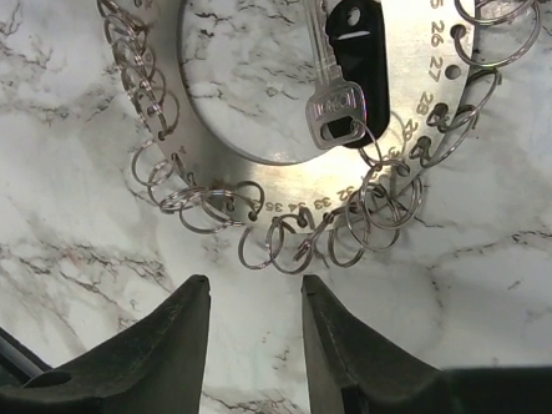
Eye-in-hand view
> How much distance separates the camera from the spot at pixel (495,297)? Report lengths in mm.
160
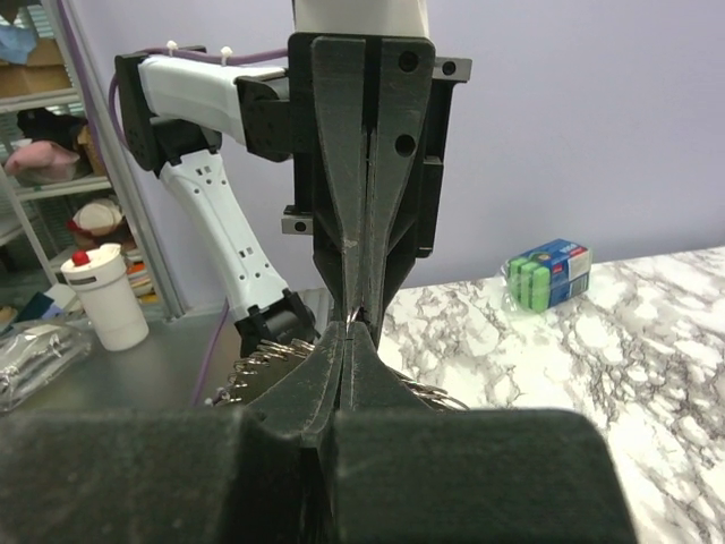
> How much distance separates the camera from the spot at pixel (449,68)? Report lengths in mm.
194
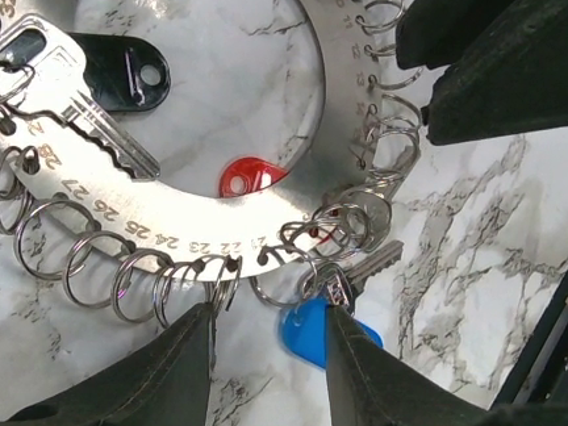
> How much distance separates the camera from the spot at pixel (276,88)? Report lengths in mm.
187
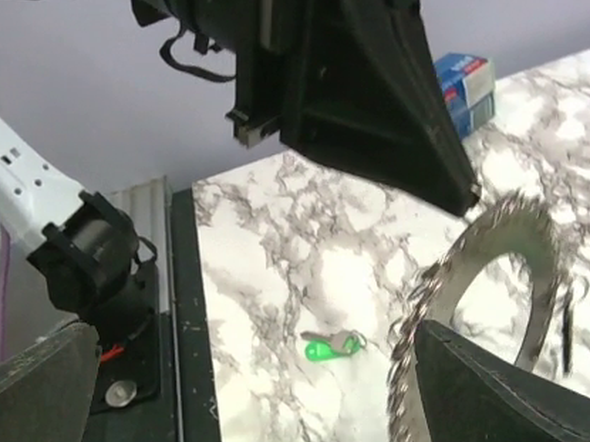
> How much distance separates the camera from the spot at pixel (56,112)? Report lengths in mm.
718
